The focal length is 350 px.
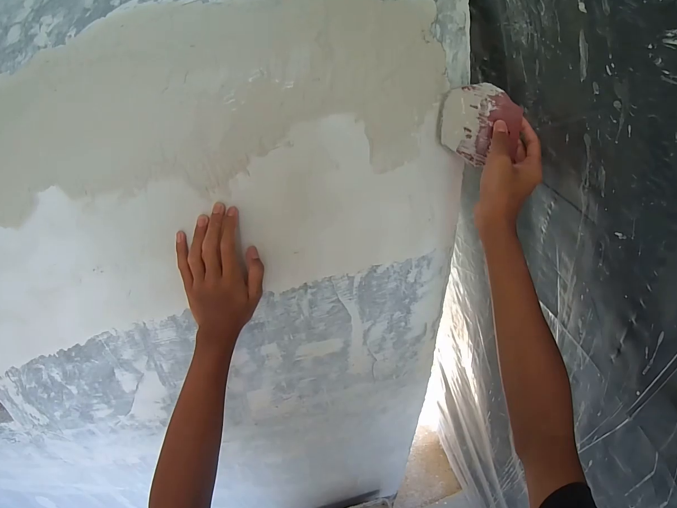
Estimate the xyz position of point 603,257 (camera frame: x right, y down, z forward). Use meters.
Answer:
(0.288, -0.004, 0.293)

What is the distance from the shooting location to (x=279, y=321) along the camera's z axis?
475 mm

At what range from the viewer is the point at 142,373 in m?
0.448

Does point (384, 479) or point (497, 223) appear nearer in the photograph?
point (497, 223)

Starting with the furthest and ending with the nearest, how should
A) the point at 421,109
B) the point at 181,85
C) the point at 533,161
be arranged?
the point at 421,109 > the point at 533,161 > the point at 181,85

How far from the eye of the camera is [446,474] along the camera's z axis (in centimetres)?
139.5

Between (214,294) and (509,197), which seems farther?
(214,294)

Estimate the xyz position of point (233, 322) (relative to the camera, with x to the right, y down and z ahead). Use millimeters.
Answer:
(-128, 82, 400)

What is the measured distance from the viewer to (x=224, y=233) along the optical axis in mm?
369

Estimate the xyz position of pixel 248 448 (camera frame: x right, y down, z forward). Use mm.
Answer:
(-186, 392, 605)

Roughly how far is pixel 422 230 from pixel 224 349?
1.001ft

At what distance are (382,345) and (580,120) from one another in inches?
17.57

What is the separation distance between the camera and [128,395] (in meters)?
0.458

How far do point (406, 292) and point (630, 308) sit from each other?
1.059 ft

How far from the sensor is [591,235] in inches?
12.23

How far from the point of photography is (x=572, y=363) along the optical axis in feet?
1.305

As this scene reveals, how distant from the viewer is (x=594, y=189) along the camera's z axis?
0.934ft

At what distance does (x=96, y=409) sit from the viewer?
1.482 ft

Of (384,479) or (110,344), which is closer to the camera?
(110,344)

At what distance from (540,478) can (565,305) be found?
0.785ft

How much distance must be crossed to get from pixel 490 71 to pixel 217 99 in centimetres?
34.2

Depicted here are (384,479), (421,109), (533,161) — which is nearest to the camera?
(533,161)

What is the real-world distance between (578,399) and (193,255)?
1.847 feet
